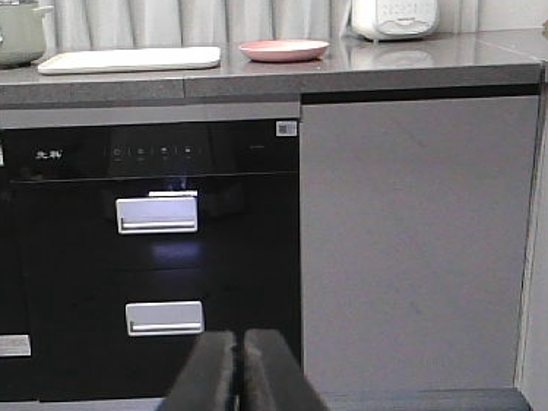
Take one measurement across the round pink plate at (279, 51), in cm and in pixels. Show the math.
True size ≈ 17.1 cm
Edge pixels: (241, 51), (323, 51)
Apparent size = 323 − 241 = 82 px
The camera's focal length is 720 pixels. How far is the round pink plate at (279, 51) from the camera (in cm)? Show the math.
Distance = focal length × true size / apparent size = 720 × 17.1 / 82 = 150.1 cm
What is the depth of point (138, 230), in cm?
148.9
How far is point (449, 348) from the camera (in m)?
1.58
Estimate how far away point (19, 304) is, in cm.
154.3
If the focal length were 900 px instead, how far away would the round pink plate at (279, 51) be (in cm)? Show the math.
Distance = focal length × true size / apparent size = 900 × 17.1 / 82 = 187.7 cm
